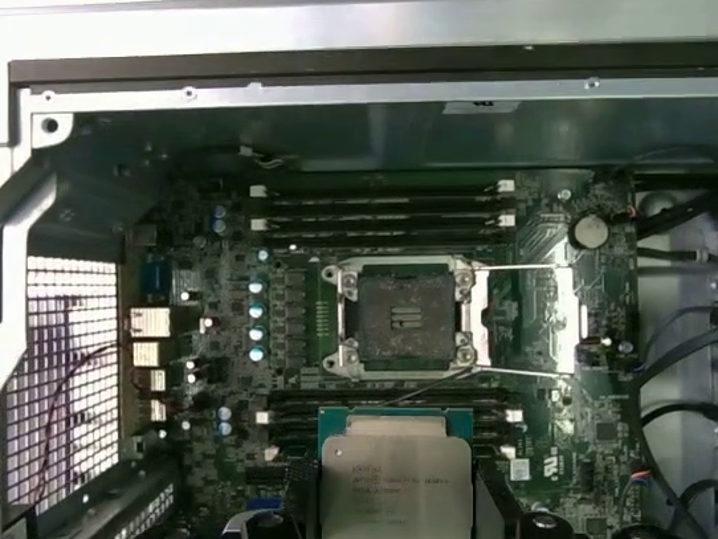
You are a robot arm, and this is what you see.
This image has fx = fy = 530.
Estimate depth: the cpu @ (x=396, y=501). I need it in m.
0.148 m

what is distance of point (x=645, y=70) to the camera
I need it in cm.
17.6 cm

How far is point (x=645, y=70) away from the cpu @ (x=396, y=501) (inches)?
6.4 in

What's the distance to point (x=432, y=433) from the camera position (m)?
0.150 m

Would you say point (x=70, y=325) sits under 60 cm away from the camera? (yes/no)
Yes

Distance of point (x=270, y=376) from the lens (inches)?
12.8 in

